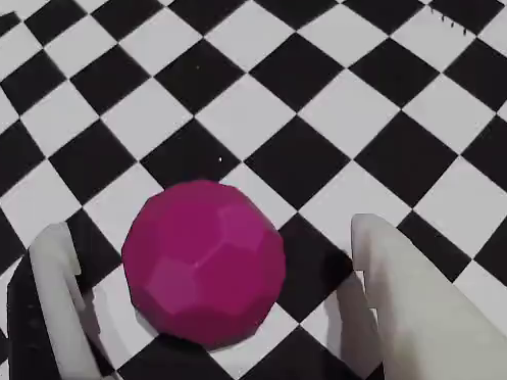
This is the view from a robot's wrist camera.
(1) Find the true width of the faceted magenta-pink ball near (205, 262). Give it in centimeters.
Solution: ~3.2 centimetres
